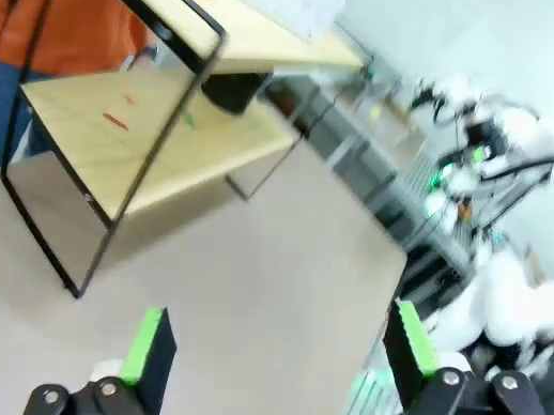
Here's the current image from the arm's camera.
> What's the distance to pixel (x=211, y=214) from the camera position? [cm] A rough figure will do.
The camera is 64 cm from pixel (x=211, y=214).
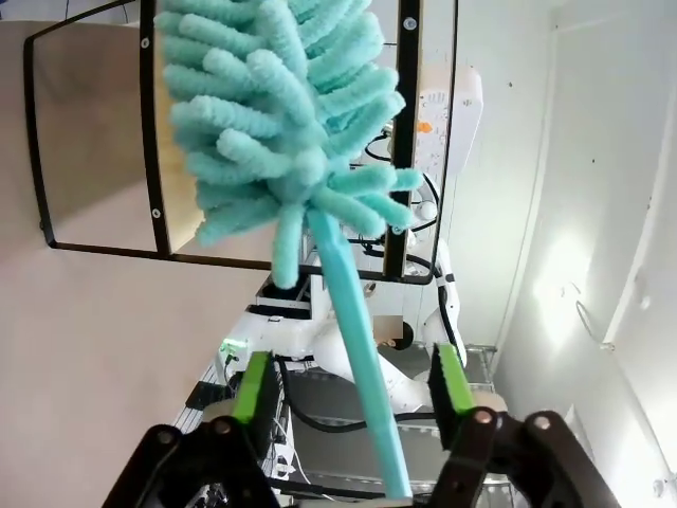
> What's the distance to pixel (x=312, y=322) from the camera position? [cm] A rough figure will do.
The camera is 108 cm from pixel (x=312, y=322).
